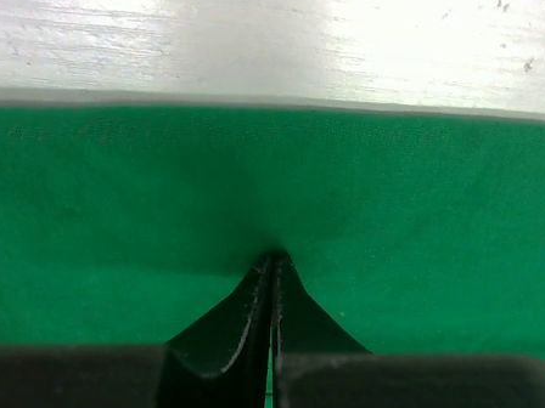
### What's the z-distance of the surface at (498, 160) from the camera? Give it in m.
0.127 m

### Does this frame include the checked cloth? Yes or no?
No

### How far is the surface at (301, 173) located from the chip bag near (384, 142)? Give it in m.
Not in frame

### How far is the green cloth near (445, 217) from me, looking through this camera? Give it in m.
0.140 m

